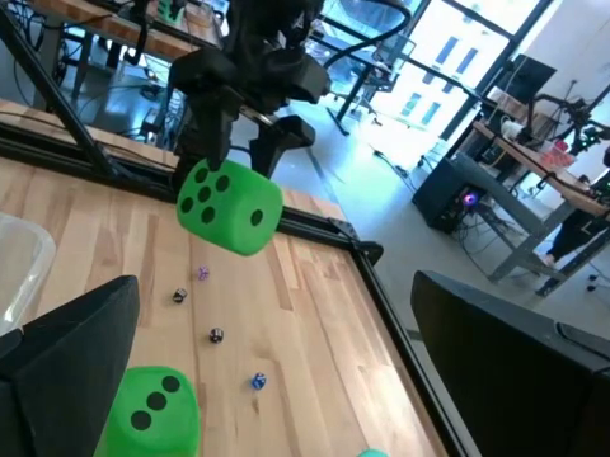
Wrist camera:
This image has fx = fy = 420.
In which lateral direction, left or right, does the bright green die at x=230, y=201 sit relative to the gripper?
left
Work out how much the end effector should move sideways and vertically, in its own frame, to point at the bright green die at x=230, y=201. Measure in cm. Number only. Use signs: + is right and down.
(-2.6, 5.7)
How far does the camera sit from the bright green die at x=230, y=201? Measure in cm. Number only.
38.2
